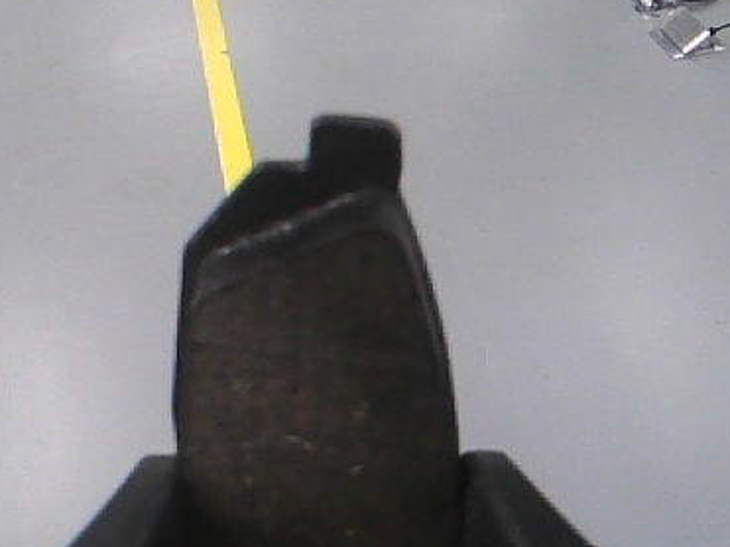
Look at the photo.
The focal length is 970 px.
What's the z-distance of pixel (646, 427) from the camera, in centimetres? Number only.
133.3
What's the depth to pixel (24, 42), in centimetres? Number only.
198.3
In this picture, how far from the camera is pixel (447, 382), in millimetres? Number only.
119
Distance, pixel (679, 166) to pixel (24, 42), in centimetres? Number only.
131.1
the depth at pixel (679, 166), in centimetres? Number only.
172.5
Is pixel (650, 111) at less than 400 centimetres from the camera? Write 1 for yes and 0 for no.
1
